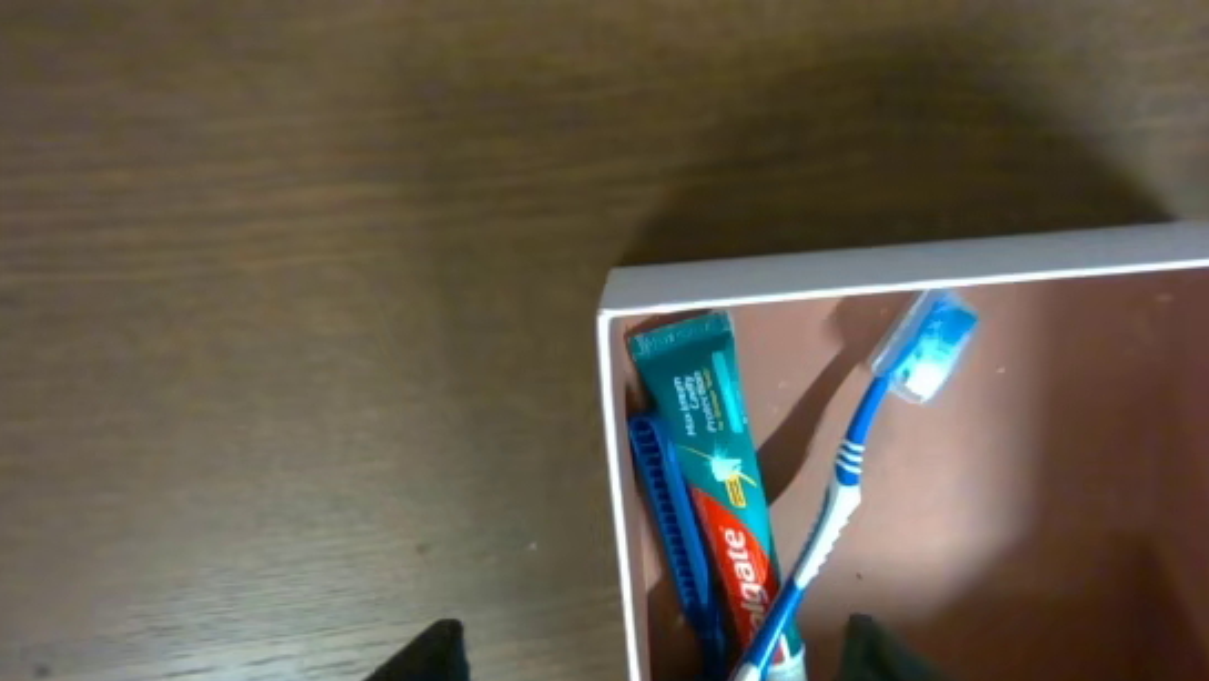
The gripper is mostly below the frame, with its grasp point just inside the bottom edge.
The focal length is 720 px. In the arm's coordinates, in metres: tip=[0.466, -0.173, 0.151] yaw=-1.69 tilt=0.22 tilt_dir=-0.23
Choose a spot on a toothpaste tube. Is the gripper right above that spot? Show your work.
Toothpaste tube: pixel (686, 356)
Spot straight below the gripper: (647, 397)
Offset right in the picture ≈ 0.012 m
Offset up in the picture ≈ 0.014 m
Picture right, in the arm's axes = (cos(yaw), sin(yaw)) = (cos(-1.69), sin(-1.69)) = (-0.119, -0.993)
Picture up, in the arm's axes = (-sin(yaw), cos(yaw)) = (0.993, -0.119)
Move = offset right × picture right + offset up × picture up = 0.012 × (-0.119, -0.993) + 0.014 × (0.993, -0.119) = (0.012, -0.014) m
Target = tip + move = (0.466, -0.173) + (0.012, -0.014) = (0.478, -0.187) m
Distance to move = √(0.012² + (-0.014)²) = 0.018 m
Lined up (within 0.02 m)? 0.018 < 0.02, so yes
